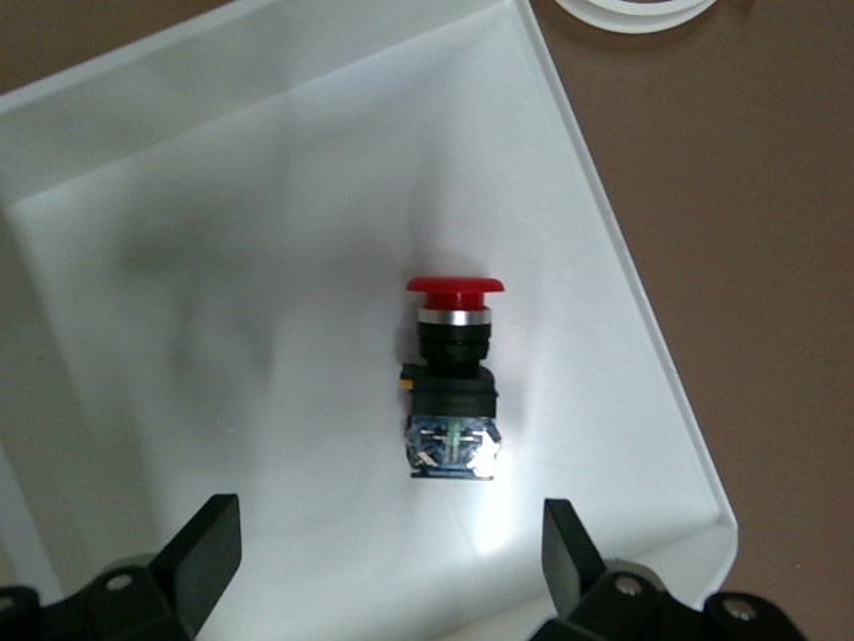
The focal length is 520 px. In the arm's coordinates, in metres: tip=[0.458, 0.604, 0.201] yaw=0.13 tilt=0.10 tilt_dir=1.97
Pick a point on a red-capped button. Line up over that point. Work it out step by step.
Red-capped button: at (449, 294)
Spot straight below the gripper: (405, 470)
Gap right in the picture ≈ 0.018 m
Gap up in the picture ≈ 0.070 m
Picture right, in the arm's axes = (cos(yaw), sin(yaw)) = (cos(0.13), sin(0.13)) = (0.992, 0.130)
Picture up, in the arm's axes = (-sin(yaw), cos(yaw)) = (-0.130, 0.992)
Move = gap right × picture right + gap up × picture up = 0.018 × (0.992, 0.130) + 0.070 × (-0.130, 0.992) = (0.009, 0.072) m
New position = tip + move = (0.458, 0.604) + (0.009, 0.072) = (0.467, 0.676) m
Length of the move = √(0.009² + 0.072²) = 0.073 m
Lined up to begin with (within 0.02 m)? 0.073 ≥ 0.02, so no
